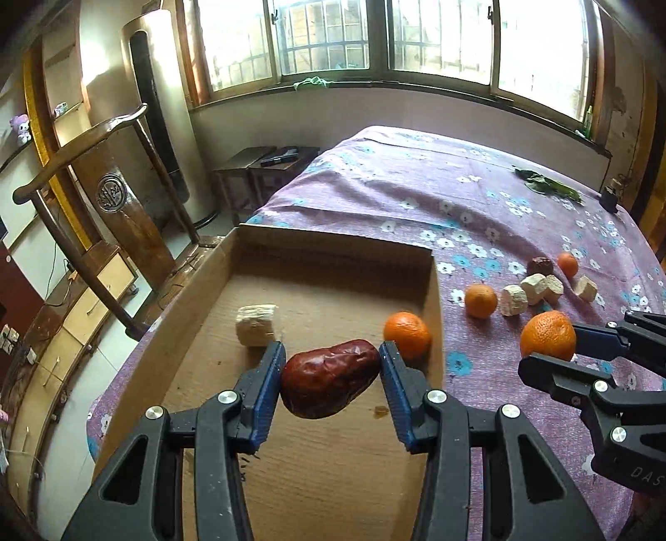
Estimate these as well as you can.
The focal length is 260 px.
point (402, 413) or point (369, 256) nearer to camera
point (402, 413)
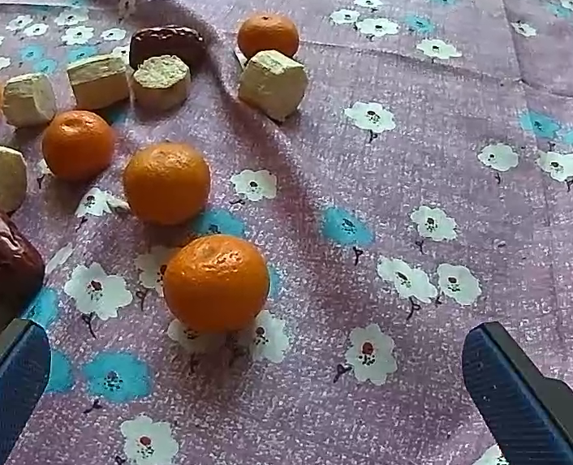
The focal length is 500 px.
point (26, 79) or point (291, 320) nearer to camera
point (291, 320)
